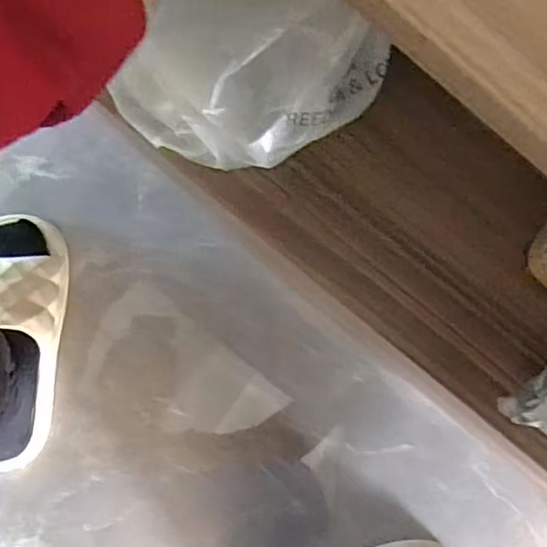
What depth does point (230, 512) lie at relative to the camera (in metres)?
0.657

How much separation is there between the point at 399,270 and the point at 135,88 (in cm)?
31.3

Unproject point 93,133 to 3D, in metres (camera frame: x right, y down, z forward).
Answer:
(-0.197, -0.153, 0.668)

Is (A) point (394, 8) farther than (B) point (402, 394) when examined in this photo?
No

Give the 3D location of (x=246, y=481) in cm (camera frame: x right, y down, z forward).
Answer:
(-2.9, 22.3, 66.4)

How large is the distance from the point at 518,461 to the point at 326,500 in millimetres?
223

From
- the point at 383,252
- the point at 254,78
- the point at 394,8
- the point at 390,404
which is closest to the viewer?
the point at 394,8

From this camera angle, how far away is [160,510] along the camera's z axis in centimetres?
64.4

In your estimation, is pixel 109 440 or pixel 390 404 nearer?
pixel 109 440

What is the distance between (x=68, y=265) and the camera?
0.657 metres

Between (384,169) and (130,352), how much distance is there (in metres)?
0.326

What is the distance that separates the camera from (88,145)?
2.192ft

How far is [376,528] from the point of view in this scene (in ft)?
2.309

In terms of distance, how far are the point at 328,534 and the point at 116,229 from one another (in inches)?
16.12

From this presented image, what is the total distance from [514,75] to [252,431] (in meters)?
0.517

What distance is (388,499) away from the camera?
0.710 meters

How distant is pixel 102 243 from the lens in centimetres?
66.6

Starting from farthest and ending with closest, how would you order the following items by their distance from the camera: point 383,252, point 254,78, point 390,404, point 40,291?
1. point 390,404
2. point 383,252
3. point 40,291
4. point 254,78

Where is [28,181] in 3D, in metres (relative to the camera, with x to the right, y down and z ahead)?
(-0.264, -0.099, 0.657)

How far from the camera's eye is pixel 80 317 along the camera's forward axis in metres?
0.652

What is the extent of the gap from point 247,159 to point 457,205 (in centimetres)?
23.3

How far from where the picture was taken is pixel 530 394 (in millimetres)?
618
